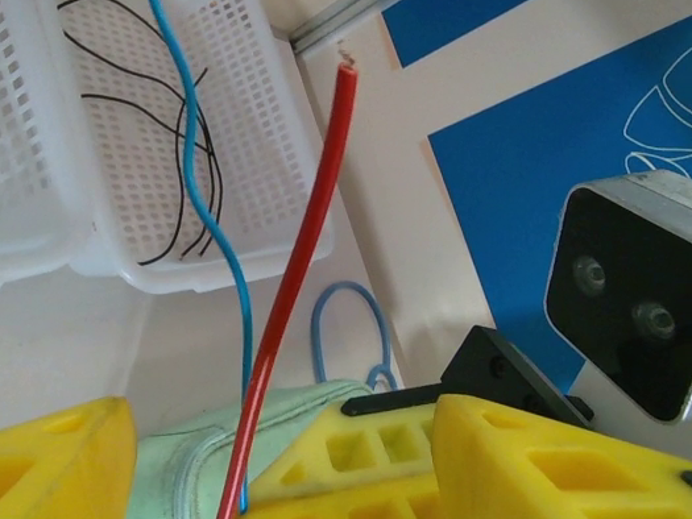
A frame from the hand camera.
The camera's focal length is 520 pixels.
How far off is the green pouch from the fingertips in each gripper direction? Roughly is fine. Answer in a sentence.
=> You'd move 6 cm left, 19 cm down and 15 cm forward.
